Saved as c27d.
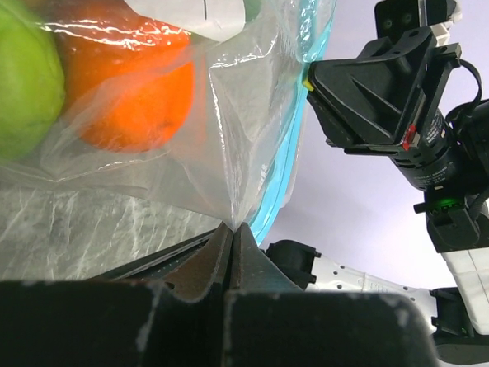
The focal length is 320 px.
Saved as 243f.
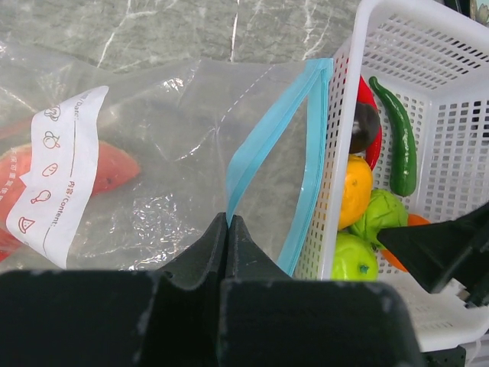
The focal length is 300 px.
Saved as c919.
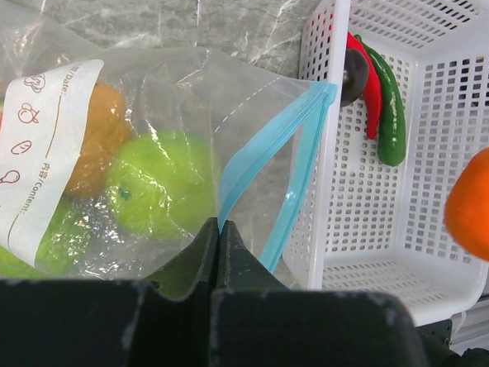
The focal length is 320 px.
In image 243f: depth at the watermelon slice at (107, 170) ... 277 mm
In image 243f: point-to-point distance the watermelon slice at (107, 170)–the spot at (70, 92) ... 81 mm
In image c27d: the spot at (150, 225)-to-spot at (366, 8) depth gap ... 415 mm
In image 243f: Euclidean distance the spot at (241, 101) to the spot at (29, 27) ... 207 mm
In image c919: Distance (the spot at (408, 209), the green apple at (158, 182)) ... 353 mm
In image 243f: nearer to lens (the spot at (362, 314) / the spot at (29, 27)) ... the spot at (362, 314)
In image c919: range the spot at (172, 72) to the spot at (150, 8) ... 59 mm
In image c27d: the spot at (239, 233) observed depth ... 123 mm
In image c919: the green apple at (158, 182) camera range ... 250 mm
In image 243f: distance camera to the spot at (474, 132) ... 395 mm
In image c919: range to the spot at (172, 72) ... 300 mm
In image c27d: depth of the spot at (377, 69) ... 227 mm
